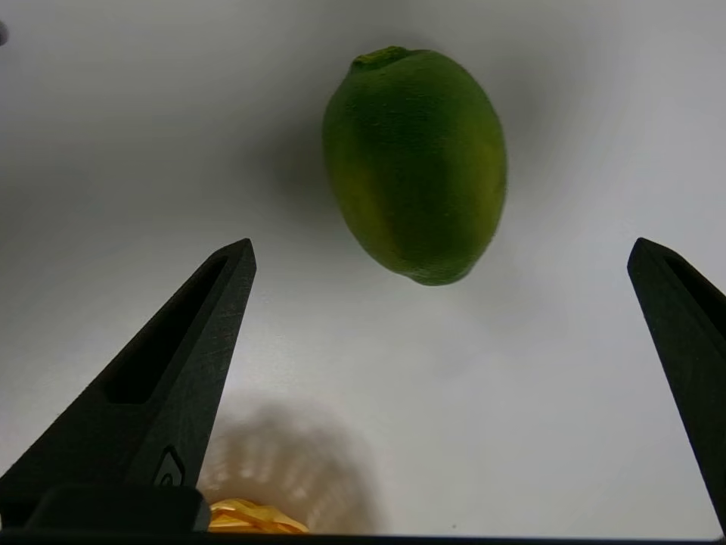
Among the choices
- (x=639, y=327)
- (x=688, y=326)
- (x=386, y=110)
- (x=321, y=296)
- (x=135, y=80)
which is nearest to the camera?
(x=688, y=326)

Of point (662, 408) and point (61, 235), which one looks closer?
point (61, 235)

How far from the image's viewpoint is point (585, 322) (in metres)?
0.276

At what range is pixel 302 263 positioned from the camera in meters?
0.222

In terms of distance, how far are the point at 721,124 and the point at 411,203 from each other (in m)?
0.233

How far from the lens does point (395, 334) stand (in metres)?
0.243

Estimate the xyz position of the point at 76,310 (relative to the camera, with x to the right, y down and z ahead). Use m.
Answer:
(-0.113, 0.015, 0.201)

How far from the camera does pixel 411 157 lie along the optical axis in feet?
0.511

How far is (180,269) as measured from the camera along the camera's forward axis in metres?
0.208

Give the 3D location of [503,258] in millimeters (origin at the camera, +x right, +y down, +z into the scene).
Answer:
(73, -7, 251)

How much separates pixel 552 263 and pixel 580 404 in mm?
94

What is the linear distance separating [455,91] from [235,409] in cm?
16.6

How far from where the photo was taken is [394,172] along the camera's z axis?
0.515 feet

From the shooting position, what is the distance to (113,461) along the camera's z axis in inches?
2.58

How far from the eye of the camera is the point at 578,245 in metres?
0.262

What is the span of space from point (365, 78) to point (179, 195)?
91 mm

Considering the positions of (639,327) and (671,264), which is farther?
(639,327)

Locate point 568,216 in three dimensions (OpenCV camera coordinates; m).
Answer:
(0.110, -0.030, 0.256)

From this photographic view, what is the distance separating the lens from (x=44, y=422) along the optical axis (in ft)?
0.675

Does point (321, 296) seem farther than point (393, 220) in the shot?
Yes

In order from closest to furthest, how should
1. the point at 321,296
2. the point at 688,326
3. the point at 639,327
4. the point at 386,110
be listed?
the point at 688,326
the point at 386,110
the point at 321,296
the point at 639,327

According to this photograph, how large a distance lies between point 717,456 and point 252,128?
0.187 meters

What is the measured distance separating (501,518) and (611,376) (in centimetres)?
10.9
